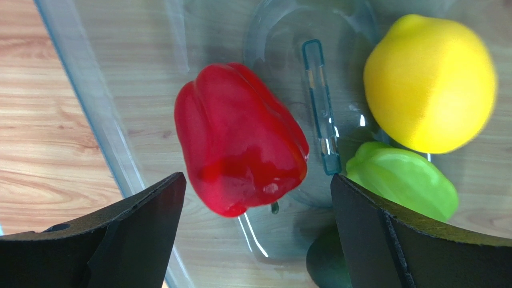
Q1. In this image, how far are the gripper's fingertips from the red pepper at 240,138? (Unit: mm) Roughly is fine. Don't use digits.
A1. Thirty-one millimetres.

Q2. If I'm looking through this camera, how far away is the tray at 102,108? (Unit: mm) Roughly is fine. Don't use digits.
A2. Two hundred fourteen millimetres.

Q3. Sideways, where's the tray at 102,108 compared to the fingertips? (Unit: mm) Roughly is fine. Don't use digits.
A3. One hundred thirty-one millimetres to the left.

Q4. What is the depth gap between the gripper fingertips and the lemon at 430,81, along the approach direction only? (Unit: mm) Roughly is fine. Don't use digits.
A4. Thirty-nine millimetres.

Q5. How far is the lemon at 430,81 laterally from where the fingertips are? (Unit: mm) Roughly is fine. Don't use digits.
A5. Ninety-five millimetres to the right.

